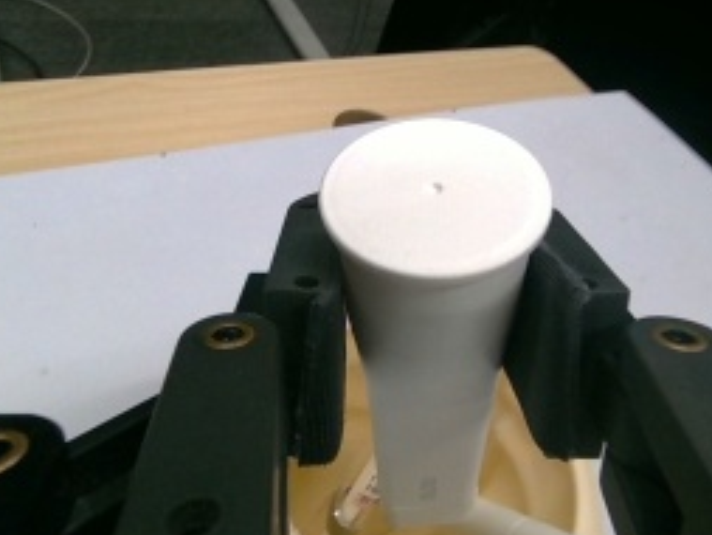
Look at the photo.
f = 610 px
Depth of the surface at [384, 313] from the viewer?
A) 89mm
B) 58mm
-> A
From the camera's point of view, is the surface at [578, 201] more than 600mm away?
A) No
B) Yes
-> A
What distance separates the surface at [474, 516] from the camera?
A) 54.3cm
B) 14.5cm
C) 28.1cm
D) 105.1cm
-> B
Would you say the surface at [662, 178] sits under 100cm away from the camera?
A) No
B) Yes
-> B
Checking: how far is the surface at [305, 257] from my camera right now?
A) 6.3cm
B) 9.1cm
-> B
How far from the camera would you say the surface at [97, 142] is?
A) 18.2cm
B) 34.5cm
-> B
